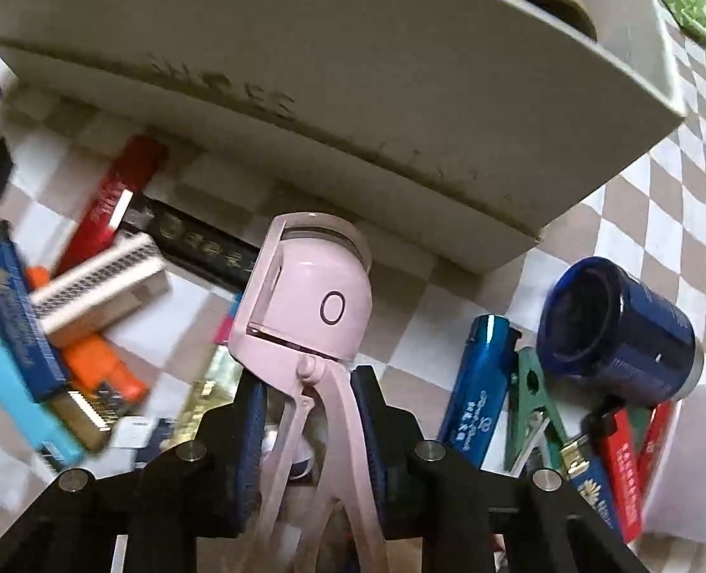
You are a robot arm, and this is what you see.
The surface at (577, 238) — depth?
180 mm
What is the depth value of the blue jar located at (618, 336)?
122 mm
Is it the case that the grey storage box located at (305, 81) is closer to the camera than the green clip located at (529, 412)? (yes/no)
Yes
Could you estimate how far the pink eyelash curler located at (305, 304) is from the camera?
112 mm
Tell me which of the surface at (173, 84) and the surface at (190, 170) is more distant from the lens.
The surface at (190, 170)
